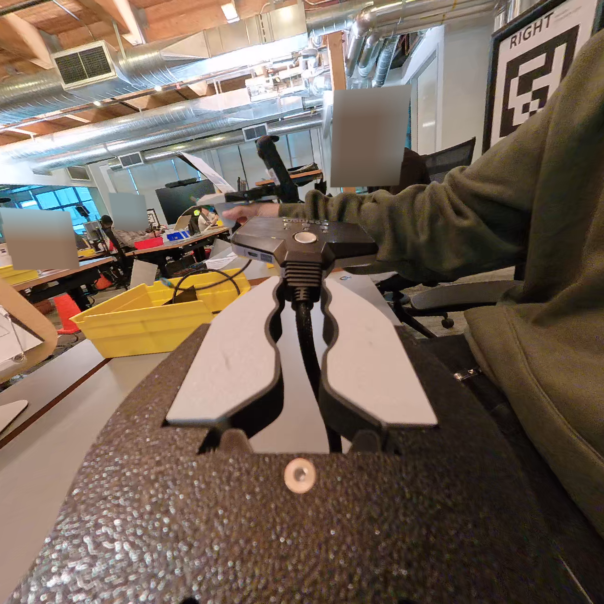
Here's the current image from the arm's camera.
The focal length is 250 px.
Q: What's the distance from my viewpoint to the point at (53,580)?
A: 0.040m
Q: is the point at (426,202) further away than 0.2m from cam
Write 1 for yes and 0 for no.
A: 1
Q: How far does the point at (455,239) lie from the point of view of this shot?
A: 0.368m
